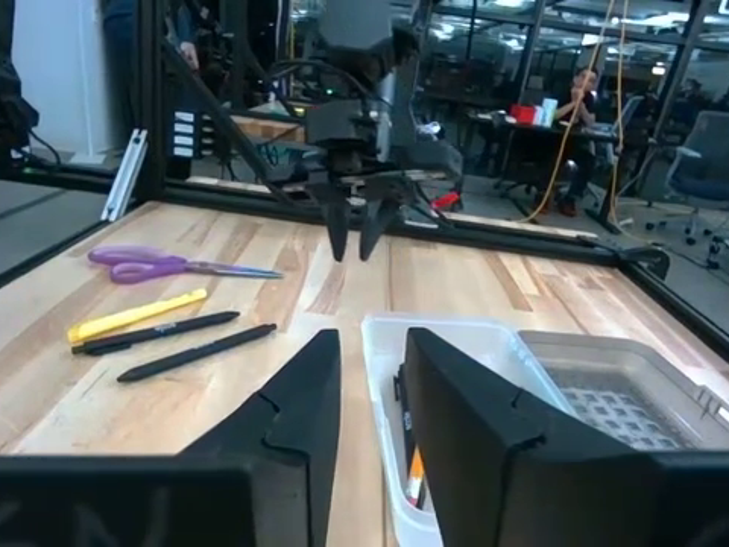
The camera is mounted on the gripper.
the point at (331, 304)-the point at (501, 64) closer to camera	The point at (331, 304)
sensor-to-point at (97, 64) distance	11.5 ft
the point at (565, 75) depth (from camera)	12.9 ft
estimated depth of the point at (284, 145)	5.8 ft
